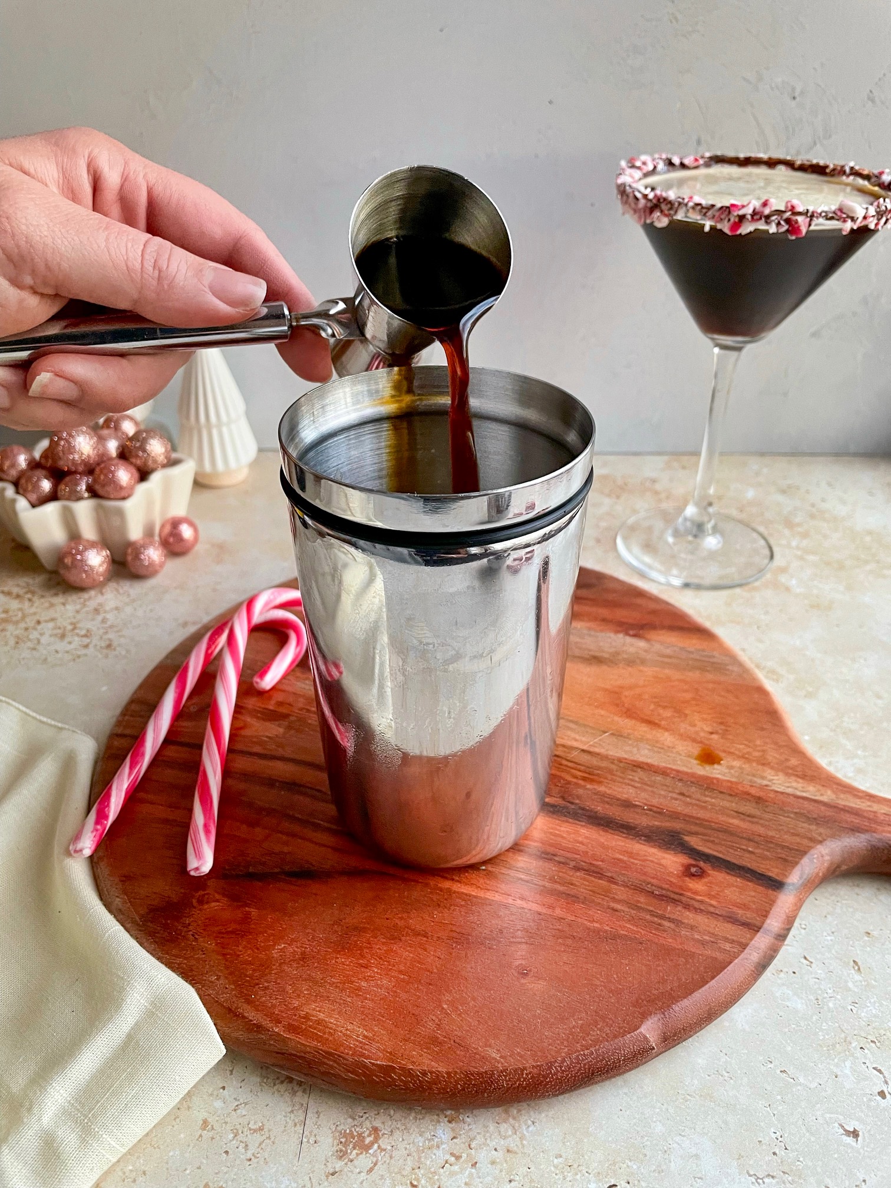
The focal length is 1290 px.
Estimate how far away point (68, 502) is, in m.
0.53
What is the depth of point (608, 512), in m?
0.60
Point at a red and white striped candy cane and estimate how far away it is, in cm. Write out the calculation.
Position in the image: (224, 725)
Endpoints: (188, 870), (261, 591)
Size in pixels = sqrt((261 - 188)^2 + (870 - 591)^2) = 288 px
Physical size ≈ 9.4 cm
Distance = focal length * physical size / size in pixels = 1290 * 9.4 / 288 = 42.1 cm
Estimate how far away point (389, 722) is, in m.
0.36
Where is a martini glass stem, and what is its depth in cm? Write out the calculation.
Position in the image: (712, 449)
Endpoints: (693, 535), (728, 347)
Size in pixels = sqrt((728 - 693)^2 + (535 - 347)^2) = 191 px
Physical size ≈ 8.4 cm
Distance = focal length * physical size / size in pixels = 1290 * 8.4 / 191 = 56.7 cm
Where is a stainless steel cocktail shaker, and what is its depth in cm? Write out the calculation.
Position in the image: (436, 599)
Endpoints: (432, 367), (439, 863)
Size in pixels = sqrt((439 - 432)^2 + (863 - 367)^2) = 496 px
Physical size ≈ 13.9 cm
Distance = focal length * physical size / size in pixels = 1290 * 13.9 / 496 = 36.2 cm
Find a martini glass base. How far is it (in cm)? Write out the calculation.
Position in the image: (694, 551)
Endpoints: (616, 541), (771, 561)
Size in pixels = sqrt((771 - 616)^2 + (561 - 541)^2) = 156 px
Physical size ≈ 6.9 cm
Distance = focal length * physical size / size in pixels = 1290 * 6.9 / 156 = 57.1 cm
